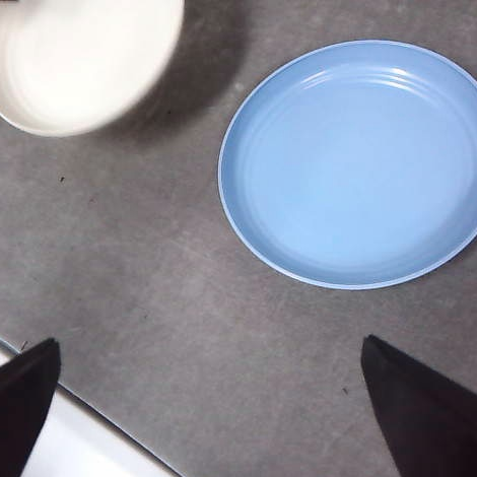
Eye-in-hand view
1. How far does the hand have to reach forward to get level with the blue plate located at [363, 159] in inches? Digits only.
9.8
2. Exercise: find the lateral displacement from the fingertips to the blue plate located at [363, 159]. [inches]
right by 4.6
